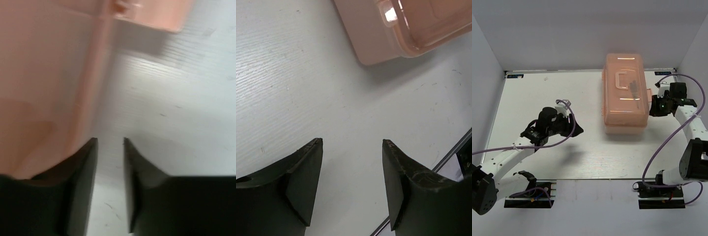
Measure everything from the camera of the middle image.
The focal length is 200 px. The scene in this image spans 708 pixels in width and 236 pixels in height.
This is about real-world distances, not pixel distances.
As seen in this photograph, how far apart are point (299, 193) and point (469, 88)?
1.628ft

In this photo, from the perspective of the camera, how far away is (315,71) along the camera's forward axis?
282 mm

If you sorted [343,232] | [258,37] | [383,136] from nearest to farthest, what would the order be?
[258,37] < [343,232] < [383,136]

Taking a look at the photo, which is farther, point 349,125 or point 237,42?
point 349,125

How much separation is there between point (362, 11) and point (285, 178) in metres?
0.238

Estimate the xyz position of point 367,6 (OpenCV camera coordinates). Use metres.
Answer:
(0.016, -0.135, 0.244)

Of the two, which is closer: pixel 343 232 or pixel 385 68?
pixel 343 232

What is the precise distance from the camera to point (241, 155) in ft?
0.764

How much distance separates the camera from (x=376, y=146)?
329mm

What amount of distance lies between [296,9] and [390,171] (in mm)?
259

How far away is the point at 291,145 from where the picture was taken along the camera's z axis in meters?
0.262

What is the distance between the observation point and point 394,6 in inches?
8.11

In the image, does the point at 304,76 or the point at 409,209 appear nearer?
the point at 409,209

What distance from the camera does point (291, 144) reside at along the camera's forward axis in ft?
0.859

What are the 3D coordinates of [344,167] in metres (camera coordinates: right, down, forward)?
(-0.014, 0.074, 0.298)

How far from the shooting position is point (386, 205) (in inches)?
13.15

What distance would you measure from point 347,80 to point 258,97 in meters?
0.126

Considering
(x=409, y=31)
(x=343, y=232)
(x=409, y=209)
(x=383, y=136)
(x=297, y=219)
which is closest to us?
(x=409, y=209)

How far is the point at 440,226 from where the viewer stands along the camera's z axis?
0.048 m

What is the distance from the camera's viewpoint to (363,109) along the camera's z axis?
0.320 meters

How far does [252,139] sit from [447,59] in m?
0.410

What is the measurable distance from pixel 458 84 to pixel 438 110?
0.321ft

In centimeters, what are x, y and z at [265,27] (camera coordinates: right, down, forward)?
(-10.9, -11.2, 25.1)
